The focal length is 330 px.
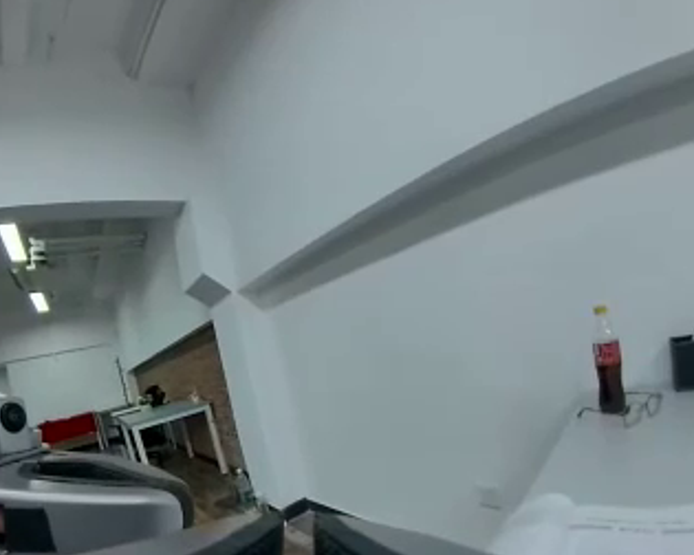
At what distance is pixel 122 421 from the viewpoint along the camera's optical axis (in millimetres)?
2553

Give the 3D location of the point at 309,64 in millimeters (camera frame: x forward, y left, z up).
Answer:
(1423, 137, 954)

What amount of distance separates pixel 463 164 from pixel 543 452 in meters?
0.950

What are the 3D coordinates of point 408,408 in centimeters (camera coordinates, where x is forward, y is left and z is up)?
(132.3, -27.0, -53.5)

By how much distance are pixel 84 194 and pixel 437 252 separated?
1.908m

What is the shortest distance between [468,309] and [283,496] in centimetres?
158.7

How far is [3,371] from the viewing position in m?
3.940

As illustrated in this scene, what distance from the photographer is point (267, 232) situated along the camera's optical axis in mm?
1716

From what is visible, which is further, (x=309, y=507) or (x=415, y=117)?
(x=309, y=507)

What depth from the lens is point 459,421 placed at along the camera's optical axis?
1164mm

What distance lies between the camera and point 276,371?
1977mm

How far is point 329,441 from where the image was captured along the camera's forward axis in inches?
66.30

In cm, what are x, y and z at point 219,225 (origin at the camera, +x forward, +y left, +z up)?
(203.9, 79.4, 35.0)

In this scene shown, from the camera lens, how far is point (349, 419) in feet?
5.164

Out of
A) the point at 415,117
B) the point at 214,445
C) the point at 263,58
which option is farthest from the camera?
the point at 214,445

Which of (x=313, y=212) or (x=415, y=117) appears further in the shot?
(x=313, y=212)

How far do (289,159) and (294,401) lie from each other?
1360 mm

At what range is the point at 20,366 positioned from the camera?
4020mm

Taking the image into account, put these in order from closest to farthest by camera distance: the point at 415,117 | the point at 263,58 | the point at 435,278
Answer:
the point at 415,117 < the point at 435,278 < the point at 263,58

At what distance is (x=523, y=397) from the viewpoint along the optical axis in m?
1.006

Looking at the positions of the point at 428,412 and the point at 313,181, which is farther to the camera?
the point at 313,181

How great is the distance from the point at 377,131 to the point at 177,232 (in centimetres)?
162.4

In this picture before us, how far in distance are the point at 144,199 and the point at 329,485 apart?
2086 millimetres
